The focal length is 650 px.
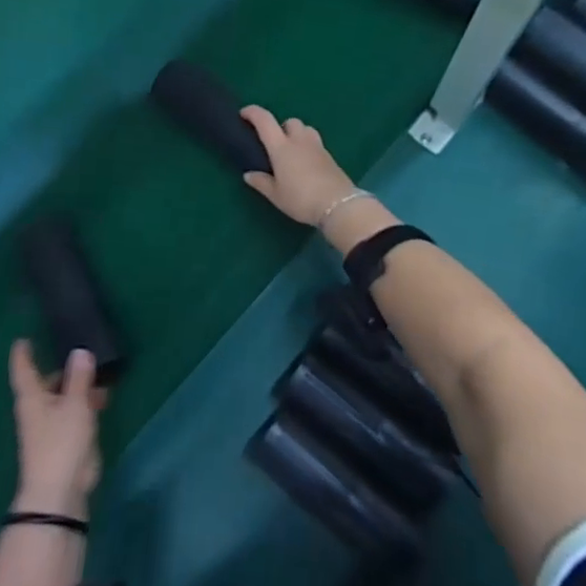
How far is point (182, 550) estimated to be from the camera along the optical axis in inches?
24.28

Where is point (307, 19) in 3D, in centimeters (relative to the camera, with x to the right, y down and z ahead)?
(1.5, -28.1, 63.6)

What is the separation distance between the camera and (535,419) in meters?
0.345

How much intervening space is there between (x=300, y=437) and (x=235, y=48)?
1.247 ft

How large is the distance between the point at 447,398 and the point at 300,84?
375 millimetres

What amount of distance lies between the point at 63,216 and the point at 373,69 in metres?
0.346

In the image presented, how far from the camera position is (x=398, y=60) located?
25.63 inches

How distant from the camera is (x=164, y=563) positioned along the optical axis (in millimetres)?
614

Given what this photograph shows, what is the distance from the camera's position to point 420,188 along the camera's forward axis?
0.689 meters

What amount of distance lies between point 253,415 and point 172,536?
5.02 inches

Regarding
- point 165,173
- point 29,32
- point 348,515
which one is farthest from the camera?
point 29,32

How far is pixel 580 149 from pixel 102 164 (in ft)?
1.568

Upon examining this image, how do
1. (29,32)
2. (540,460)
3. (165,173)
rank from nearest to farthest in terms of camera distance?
(540,460)
(165,173)
(29,32)

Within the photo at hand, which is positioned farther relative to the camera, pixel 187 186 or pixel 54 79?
pixel 54 79

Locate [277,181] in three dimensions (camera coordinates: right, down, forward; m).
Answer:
(-0.014, -0.103, 0.582)

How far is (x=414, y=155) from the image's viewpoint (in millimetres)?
678

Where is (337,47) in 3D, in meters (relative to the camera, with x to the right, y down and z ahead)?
(0.046, -0.254, 0.645)

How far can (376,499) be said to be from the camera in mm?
579

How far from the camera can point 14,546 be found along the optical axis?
46.2 cm

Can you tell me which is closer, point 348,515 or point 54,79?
point 348,515

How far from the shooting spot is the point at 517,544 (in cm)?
32.5

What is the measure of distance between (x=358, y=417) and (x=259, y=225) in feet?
0.691

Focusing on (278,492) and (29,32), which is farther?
(29,32)
